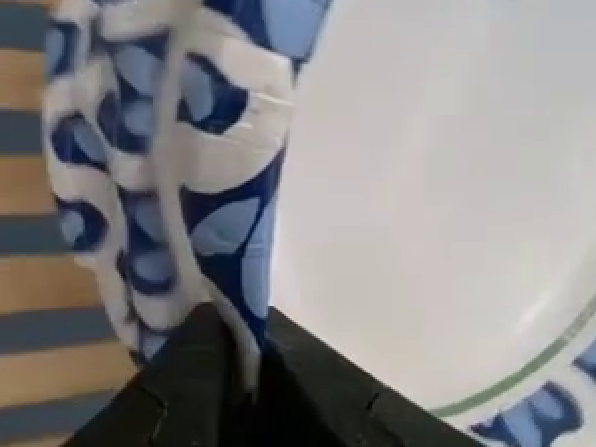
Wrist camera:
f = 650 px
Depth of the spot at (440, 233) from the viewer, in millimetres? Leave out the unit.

184

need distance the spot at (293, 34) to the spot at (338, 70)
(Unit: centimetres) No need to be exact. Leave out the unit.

7

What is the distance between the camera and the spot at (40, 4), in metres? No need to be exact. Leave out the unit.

0.16

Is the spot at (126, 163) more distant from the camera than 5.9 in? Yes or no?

No

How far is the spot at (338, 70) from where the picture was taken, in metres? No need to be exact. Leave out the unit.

0.15

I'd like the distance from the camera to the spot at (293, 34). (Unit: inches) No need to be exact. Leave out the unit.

3

